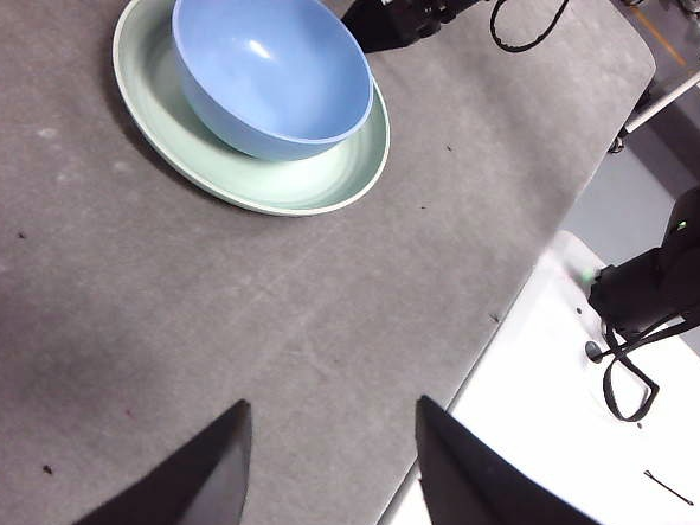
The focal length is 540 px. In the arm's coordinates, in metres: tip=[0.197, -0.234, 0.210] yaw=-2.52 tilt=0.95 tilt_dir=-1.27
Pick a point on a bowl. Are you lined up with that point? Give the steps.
Bowl: at (269, 71)
Going straight down, the gripper lands at: (188, 514)
Gap right in the image ≈ 0.015 m
Gap up in the image ≈ 0.310 m
Image right, in the arm's axes = (cos(yaw), sin(yaw)) = (cos(-2.52), sin(-2.52)) = (-0.813, -0.582)
Image up, in the arm's axes = (-sin(yaw), cos(yaw)) = (0.582, -0.813)
Move = gap right * image right + gap up * image up = 0.015 * (-0.813, -0.582) + 0.310 * (0.582, -0.813) = (0.168, -0.261) m
Target = tip + move = (0.197, -0.234) + (0.168, -0.261) = (0.365, -0.495) m
Distance to move = sqrt(0.168^2 + (-0.261)^2) = 0.310 m
Lined up (within 0.02 m)? 0.310 >= 0.02, so no
